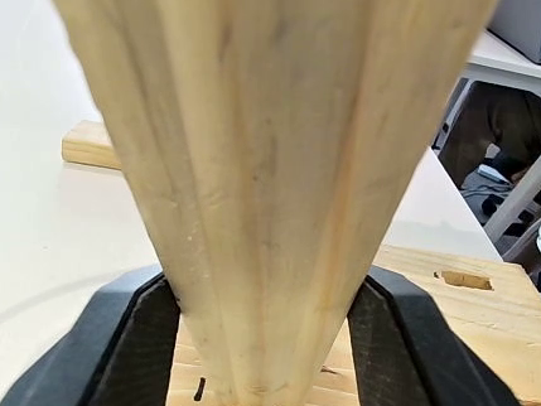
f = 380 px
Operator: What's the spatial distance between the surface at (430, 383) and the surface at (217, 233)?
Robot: I get 0.040 meters.
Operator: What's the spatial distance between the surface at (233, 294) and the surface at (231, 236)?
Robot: I get 0.018 meters.
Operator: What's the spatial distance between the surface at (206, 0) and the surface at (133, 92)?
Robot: I get 0.016 meters.
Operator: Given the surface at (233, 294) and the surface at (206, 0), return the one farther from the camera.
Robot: The surface at (233, 294) is more distant.
